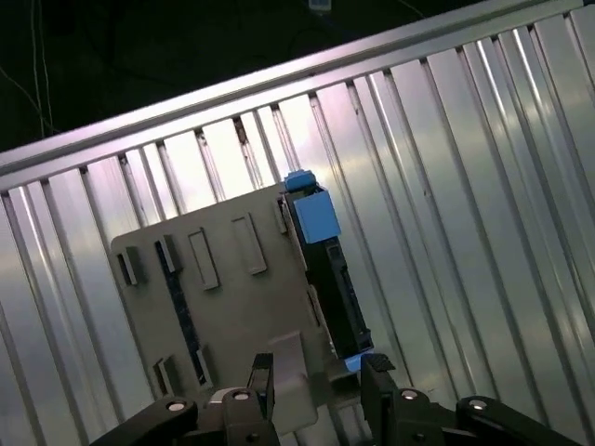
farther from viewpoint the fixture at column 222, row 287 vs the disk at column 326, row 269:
the fixture
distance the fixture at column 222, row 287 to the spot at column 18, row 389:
22.4 centimeters
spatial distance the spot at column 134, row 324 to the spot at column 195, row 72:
106.6 centimeters
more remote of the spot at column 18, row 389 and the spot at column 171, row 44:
the spot at column 171, row 44
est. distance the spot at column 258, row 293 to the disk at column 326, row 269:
15.8 centimeters
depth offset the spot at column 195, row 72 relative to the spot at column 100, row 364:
85.3 centimeters
